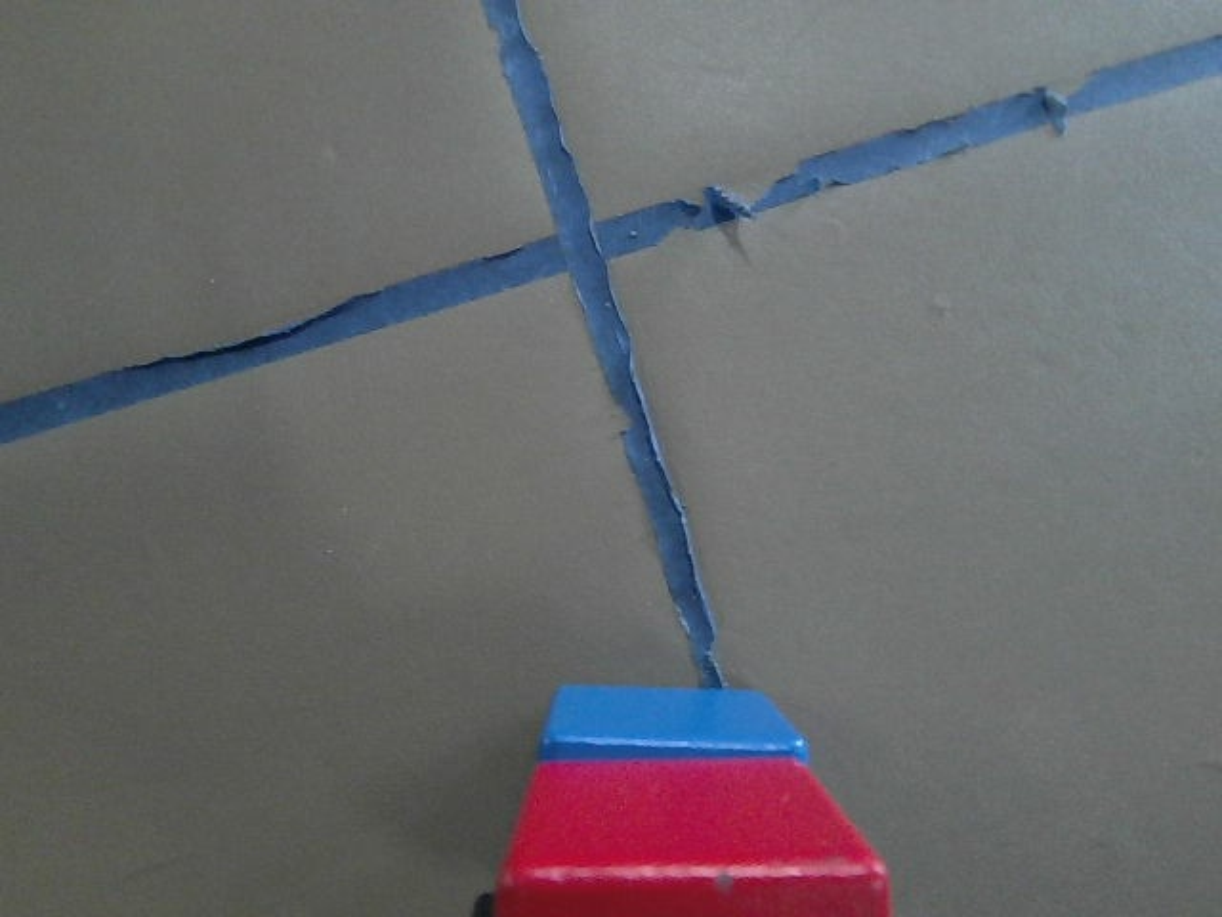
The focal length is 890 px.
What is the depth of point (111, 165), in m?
0.227
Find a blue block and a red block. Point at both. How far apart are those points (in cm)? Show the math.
Blue block: pixel (596, 725), depth ≈ 17.0 cm
Red block: pixel (739, 835), depth ≈ 12.8 cm
Offset across the image ≈ 2.2 cm
Depth offset = 17.0 - 12.8 = 4.2 cm
Total distance = sqrt(offset across the image^2 + depth offset^2) = sqrt(2.2^2 + 4.2^2) = 4.7 cm
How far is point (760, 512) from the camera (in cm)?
21.6
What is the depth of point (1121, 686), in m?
0.211
